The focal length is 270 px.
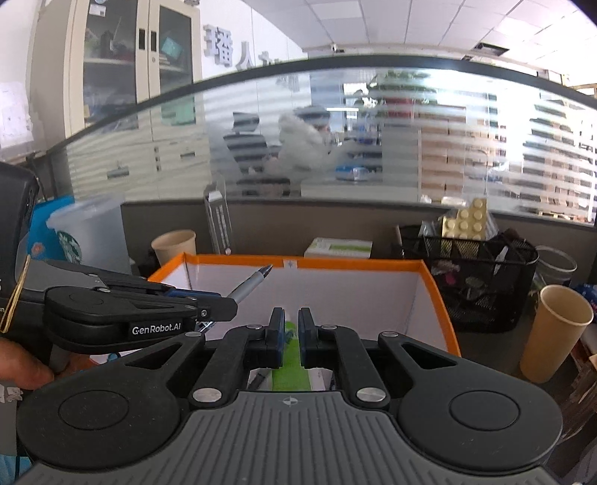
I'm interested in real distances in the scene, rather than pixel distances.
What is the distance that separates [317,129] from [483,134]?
0.246 meters

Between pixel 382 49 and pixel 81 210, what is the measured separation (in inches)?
196.19

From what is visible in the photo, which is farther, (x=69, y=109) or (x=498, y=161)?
(x=69, y=109)

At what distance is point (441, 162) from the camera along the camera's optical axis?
33.4cm

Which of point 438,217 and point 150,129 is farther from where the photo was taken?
point 150,129

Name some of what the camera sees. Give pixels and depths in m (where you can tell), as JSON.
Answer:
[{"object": "clear plastic cup", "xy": [90, 235]}, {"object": "box", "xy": [355, 264], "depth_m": 0.282}]

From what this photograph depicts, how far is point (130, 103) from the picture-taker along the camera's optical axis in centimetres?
88.6

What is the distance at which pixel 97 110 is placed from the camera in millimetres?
751

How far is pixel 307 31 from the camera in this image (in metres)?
3.146

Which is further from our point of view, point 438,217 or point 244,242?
point 244,242

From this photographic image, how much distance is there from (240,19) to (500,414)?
319.2 cm

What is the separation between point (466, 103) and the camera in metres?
0.287

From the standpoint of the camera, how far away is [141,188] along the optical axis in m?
0.549

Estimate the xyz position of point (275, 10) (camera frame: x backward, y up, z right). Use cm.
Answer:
(-241.3, 282.0, -14.5)

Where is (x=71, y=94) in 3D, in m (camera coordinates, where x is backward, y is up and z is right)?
(-0.610, 0.512, -0.724)

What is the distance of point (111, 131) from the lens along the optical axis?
521mm

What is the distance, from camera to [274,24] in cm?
280.5

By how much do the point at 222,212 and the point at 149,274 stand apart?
0.730ft
